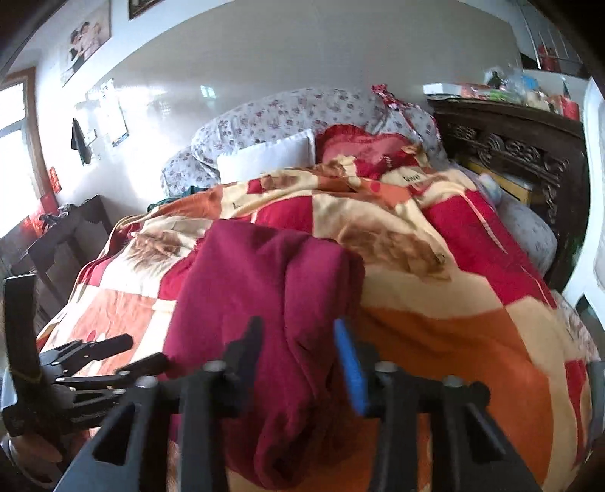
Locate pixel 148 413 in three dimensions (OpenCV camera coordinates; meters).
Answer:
(-0.046, 0.047, 0.049)

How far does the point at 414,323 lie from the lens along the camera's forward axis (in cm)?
22.5

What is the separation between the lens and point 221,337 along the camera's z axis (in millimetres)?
186

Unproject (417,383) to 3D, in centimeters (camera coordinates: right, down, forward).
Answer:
(4.2, 4.3, 6.6)

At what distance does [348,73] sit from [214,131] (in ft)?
2.480

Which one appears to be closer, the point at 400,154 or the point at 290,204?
the point at 290,204

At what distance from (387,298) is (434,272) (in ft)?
0.381

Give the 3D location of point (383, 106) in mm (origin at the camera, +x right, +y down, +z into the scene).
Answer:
(362, -651, 775)

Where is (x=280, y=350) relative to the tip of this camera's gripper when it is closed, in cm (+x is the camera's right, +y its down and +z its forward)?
(-1.4, 2.8, 3.2)

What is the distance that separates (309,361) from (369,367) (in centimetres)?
8.0

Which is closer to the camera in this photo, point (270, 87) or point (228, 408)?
point (228, 408)

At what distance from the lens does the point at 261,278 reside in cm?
20.6

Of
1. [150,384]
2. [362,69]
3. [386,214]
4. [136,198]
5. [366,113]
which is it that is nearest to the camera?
[150,384]

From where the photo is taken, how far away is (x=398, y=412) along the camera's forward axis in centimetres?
5.2

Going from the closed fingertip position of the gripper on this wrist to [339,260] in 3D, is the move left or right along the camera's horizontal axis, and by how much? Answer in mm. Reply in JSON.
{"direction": "right", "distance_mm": 35}

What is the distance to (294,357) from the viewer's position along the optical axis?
15.2cm

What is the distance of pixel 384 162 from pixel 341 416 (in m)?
0.706

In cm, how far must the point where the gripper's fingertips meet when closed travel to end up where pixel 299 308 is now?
4.8

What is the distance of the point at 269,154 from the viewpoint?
78.5 centimetres

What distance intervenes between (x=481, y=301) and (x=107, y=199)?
218.0 cm

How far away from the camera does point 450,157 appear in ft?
3.037

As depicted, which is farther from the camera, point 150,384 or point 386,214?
point 386,214

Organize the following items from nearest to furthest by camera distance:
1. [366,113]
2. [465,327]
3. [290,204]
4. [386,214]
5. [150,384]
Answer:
1. [150,384]
2. [465,327]
3. [386,214]
4. [290,204]
5. [366,113]

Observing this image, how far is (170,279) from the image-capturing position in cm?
34.3

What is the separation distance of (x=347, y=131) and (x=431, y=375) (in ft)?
2.881

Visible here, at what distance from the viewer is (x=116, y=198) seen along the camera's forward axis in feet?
4.443

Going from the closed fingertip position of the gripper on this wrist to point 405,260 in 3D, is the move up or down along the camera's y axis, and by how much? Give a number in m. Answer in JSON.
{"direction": "up", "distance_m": 0.037}
